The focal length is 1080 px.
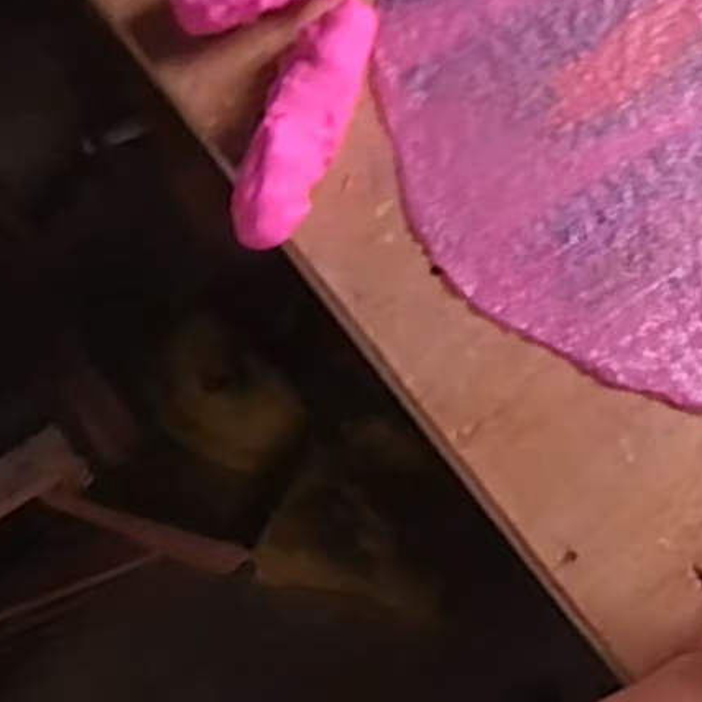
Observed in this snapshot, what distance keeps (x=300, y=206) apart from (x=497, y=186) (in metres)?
0.100

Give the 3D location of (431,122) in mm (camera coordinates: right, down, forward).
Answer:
(41, -117, 547)

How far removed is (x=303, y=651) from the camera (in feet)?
4.371

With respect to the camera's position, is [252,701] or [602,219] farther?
[252,701]

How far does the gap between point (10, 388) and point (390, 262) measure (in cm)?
60.2

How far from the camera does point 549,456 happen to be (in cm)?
49.6

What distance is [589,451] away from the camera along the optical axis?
0.495 meters

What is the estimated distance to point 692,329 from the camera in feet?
1.651

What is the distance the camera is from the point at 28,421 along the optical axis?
1035 mm

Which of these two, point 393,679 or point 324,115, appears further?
point 393,679

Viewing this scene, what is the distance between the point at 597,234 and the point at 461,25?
0.136 m

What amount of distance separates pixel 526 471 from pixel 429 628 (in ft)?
2.879

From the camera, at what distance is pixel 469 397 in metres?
0.503

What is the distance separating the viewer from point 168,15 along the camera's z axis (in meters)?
0.572

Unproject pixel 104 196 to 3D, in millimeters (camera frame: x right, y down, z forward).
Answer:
(-331, -211, 1500)

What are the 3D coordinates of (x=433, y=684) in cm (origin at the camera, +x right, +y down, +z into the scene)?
(10.0, 39.7, 131.5)

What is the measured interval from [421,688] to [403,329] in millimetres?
905

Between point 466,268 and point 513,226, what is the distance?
0.033 meters

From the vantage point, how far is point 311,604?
1336mm

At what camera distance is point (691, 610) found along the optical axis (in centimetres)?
47.4
